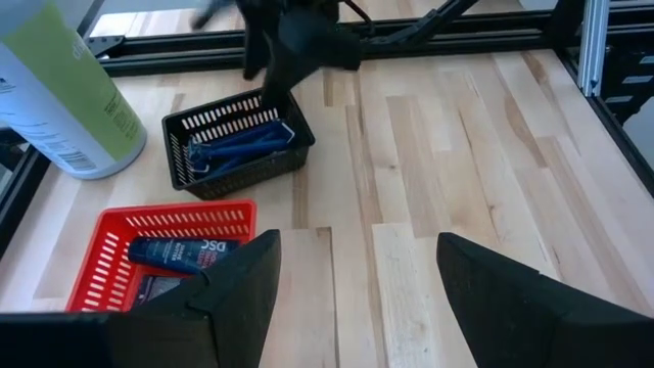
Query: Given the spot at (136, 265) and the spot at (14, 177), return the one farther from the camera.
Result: The spot at (14, 177).
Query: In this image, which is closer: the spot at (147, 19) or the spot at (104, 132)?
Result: The spot at (104, 132).
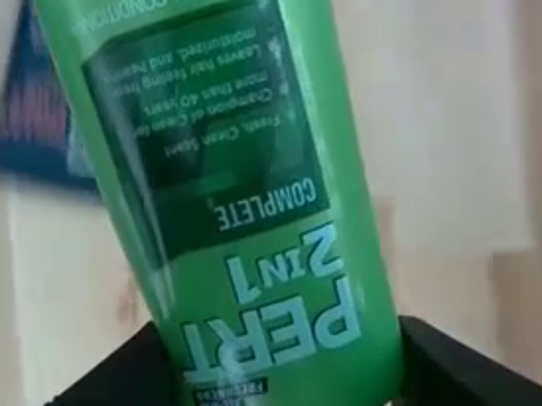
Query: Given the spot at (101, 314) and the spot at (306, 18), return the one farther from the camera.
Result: The spot at (101, 314).
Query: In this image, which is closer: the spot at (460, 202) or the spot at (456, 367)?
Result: The spot at (456, 367).
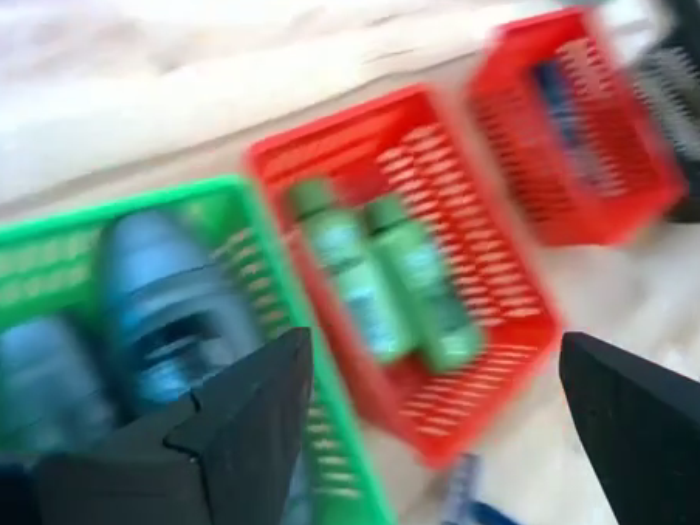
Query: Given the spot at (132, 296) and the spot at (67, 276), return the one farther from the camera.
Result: The spot at (67, 276).
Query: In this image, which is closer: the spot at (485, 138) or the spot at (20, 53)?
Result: The spot at (20, 53).
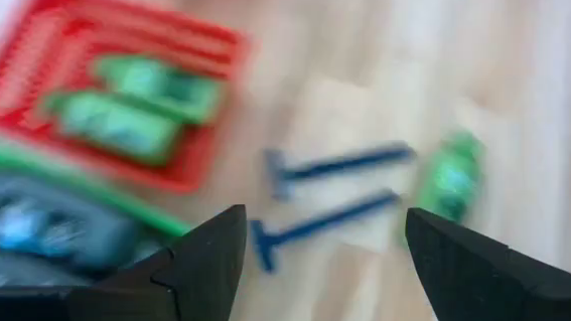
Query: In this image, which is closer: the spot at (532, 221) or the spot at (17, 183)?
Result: The spot at (17, 183).
